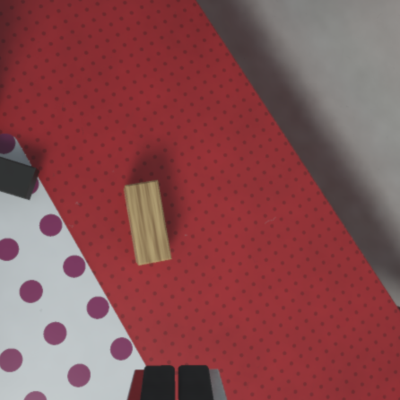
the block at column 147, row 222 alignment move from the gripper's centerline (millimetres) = left 22; up 10
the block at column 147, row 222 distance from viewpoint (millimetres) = 329
